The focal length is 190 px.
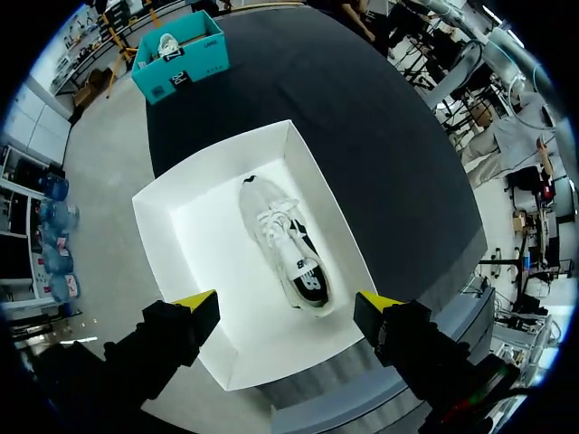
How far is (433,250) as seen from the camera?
0.43 meters

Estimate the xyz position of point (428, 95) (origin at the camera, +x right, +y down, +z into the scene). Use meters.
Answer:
(0.867, -0.778, 0.739)

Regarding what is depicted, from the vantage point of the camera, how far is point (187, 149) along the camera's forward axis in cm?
41.0

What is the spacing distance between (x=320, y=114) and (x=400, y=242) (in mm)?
397

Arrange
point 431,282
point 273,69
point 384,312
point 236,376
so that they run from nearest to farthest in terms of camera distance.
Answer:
point 384,312, point 236,376, point 431,282, point 273,69

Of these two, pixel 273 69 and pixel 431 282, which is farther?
pixel 273 69

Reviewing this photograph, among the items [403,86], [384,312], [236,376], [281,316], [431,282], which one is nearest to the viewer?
[384,312]

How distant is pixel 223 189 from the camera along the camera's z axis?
0.40 metres

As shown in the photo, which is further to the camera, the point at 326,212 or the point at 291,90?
the point at 291,90

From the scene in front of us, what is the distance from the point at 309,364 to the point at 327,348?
43 millimetres

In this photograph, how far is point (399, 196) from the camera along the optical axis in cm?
44.2

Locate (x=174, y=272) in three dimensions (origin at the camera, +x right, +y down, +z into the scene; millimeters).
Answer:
(-210, 95, 300)

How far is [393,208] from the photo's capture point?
1.430ft

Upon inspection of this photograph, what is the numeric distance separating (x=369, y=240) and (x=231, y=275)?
12.64 inches

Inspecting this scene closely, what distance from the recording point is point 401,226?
43.2 cm

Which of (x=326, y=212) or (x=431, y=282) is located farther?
(x=431, y=282)

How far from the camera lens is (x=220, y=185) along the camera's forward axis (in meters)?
0.40

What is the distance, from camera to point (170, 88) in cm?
40.4

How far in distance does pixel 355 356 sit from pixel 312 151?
0.53 metres

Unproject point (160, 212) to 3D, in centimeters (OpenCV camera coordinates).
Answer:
(-26.8, -2.0, 33.9)

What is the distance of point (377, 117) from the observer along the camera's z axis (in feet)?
1.55

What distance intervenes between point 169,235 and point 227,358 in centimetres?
28.1

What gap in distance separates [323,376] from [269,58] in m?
0.98
